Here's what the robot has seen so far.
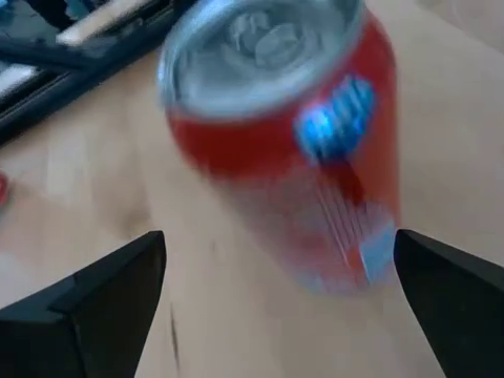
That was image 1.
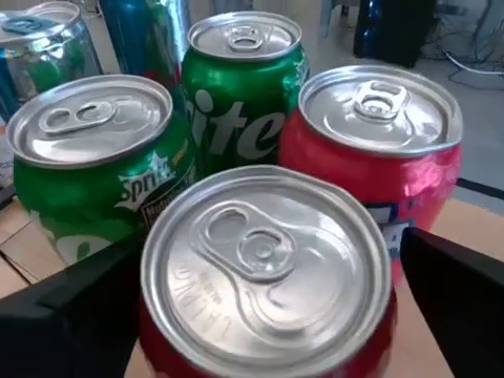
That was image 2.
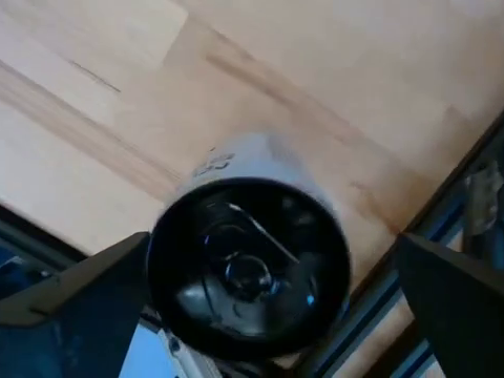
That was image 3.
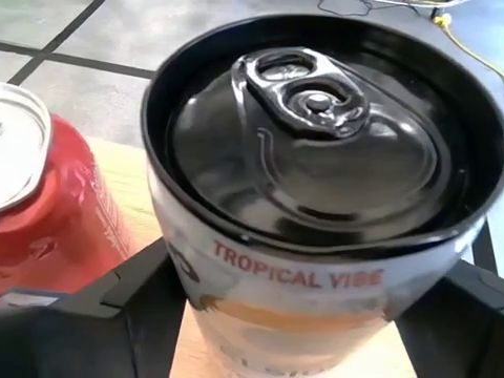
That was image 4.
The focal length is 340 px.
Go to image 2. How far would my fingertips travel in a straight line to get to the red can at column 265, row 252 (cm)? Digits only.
3.5
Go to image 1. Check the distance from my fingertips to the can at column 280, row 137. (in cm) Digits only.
4.0
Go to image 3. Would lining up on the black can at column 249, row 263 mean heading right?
No.
